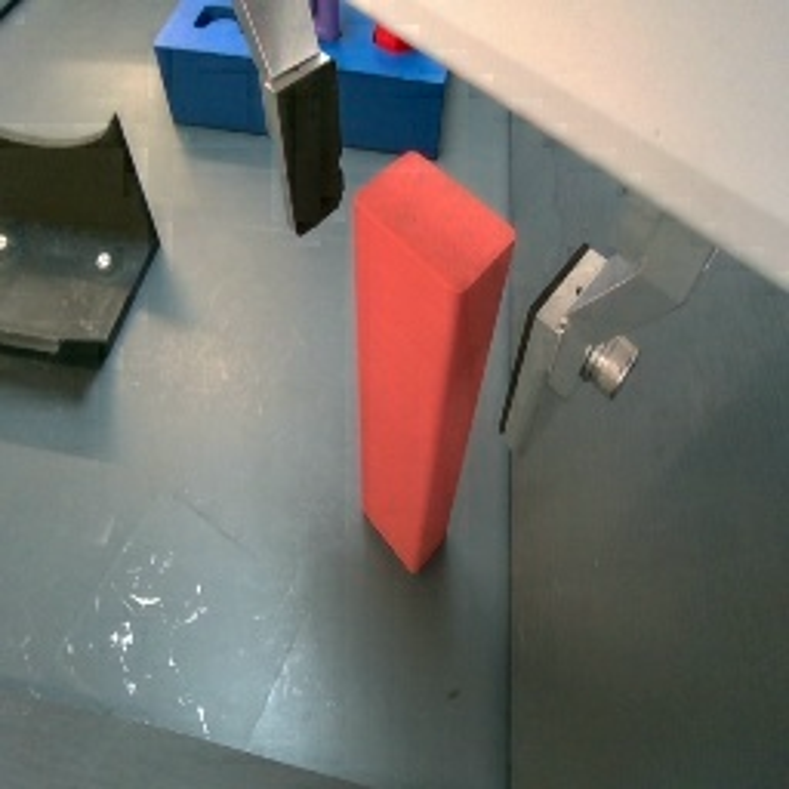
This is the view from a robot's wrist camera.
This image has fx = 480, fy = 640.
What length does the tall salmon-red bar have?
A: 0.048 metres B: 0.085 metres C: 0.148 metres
C
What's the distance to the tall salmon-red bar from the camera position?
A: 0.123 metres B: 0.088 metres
A
